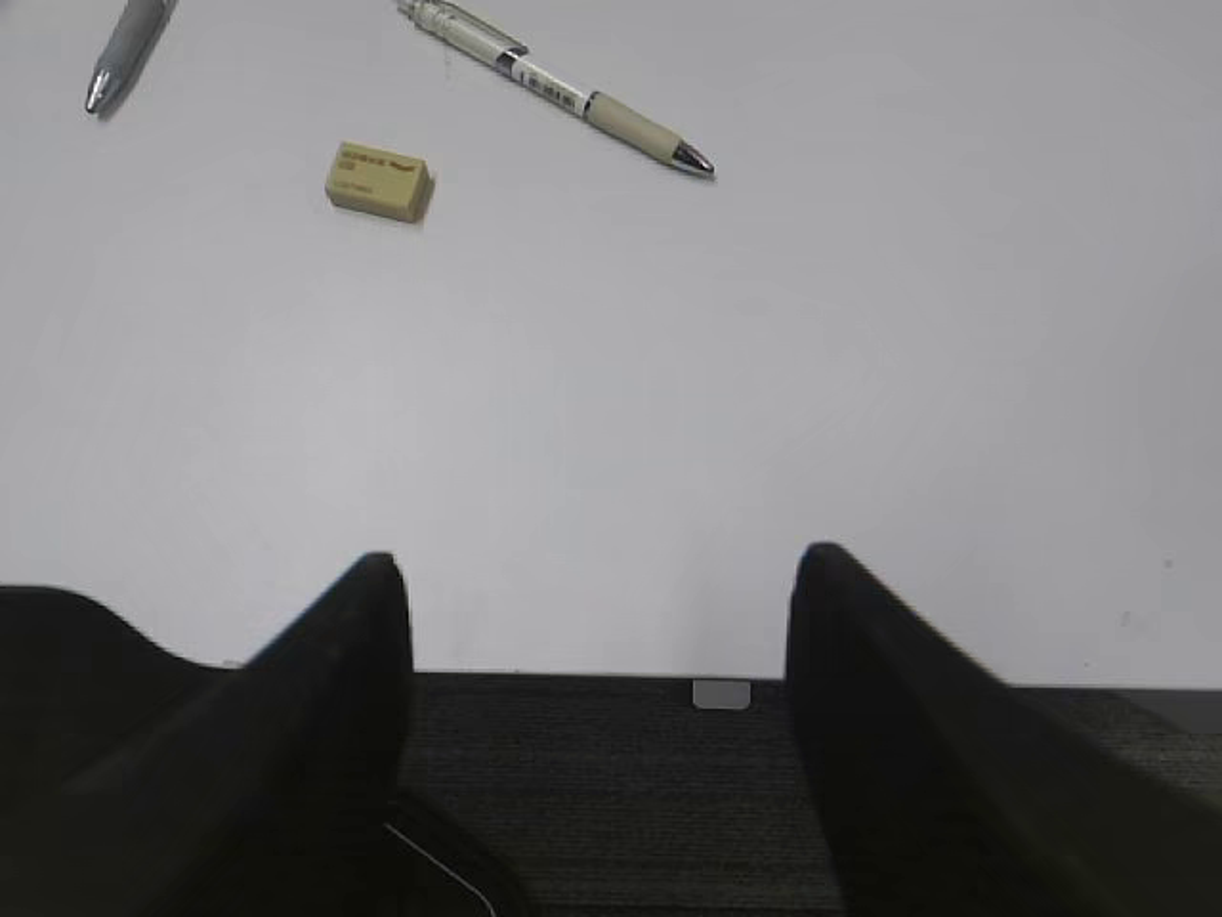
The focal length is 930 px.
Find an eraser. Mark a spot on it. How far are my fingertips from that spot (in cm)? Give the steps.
Where the fingertips would meet: at (605, 620), depth ≈ 12.1 cm
Eraser: at (379, 182), depth ≈ 34.1 cm
Forward = object depth - fingertip depth = 34.1 - 12.1 = 22.0 cm
Right of the fingertips ≈ -8.4 cm
Down from the fingertips ≈ -11.3 cm
Distance = sqrt(forward^2 + right^2 + down^2) = sqrt(22.0^2 + (-8.4)^2 + (-11.3)^2) = 26.1 cm
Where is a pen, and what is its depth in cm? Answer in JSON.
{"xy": [554, 90], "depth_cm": 36.0}
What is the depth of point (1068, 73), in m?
0.380
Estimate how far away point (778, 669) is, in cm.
30.2
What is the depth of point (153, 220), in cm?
34.4
